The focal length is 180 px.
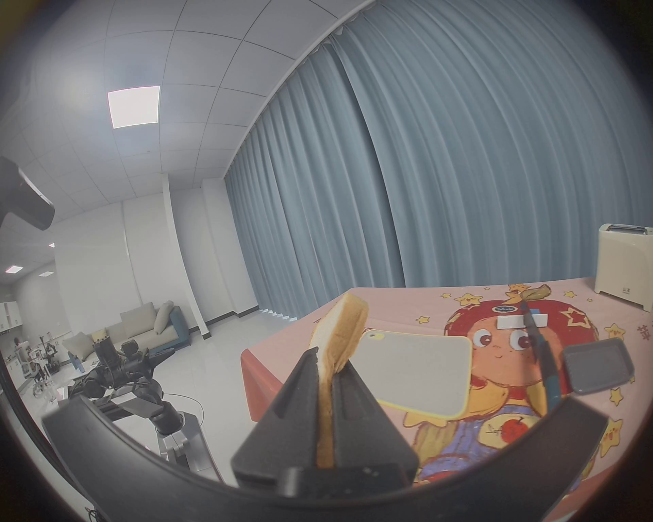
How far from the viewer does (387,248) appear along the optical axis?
45.19 inches

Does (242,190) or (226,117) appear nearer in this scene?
(226,117)

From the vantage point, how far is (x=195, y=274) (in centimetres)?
289.6

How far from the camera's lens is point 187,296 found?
2.295 meters

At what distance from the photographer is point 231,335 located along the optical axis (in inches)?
94.00

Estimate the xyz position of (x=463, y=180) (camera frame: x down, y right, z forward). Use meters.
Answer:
(-0.437, 0.741, 0.755)

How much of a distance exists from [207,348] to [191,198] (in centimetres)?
289.6

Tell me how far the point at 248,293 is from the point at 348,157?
3.057 m

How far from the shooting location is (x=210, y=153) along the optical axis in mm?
2231

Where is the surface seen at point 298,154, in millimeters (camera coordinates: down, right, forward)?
(-1049, -278, 1562)

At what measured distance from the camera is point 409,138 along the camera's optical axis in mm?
871

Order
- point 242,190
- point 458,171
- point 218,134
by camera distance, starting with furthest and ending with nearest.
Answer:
1. point 242,190
2. point 218,134
3. point 458,171

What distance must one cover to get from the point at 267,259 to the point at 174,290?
1.907 m

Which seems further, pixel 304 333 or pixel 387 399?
pixel 304 333

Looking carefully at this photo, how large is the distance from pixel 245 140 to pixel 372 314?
9.682 ft

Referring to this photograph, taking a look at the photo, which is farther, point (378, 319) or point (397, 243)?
point (397, 243)

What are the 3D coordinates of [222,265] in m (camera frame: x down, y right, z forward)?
(0.084, -1.967, 3.070)

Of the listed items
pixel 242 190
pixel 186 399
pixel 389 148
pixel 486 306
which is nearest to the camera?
pixel 486 306

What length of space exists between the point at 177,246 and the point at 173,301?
1.048 meters

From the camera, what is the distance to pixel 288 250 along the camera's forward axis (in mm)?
2065

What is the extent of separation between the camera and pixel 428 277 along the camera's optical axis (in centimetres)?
103.7

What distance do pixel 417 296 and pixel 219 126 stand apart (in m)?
2.838

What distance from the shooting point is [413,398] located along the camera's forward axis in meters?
0.208
